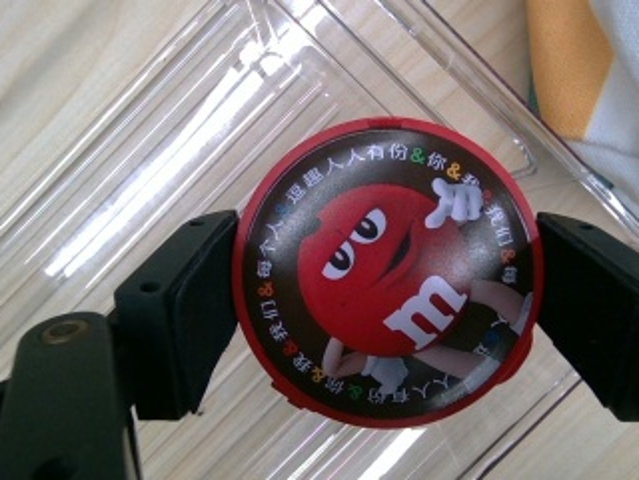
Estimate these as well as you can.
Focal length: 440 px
**Calculate the distance from the surface at (522, 159) to the round red candy tin at (386, 271).**
~4.3 inches

**Calculate the distance from the surface at (234, 83) to the surface at (12, 399).**
~5.5 inches

**Calculate the distance from the surface at (468, 323) to the surface at (340, 283).**
~1.0 inches

**Calculate the distance from the surface at (492, 353) to the surface at (354, 205).**
~1.6 inches

**For this image, determine the depth of the surface at (12, 399).**
~2.3 inches

**Which sits in front relative to the camera, the surface at (468, 323) or the surface at (522, 159)?**
the surface at (468, 323)

**Say the depth of the round red candy tin at (386, 271).**
~3.3 inches

**Need to know how much deeper the surface at (234, 83) is than the surface at (340, 283).**
~3.3 inches

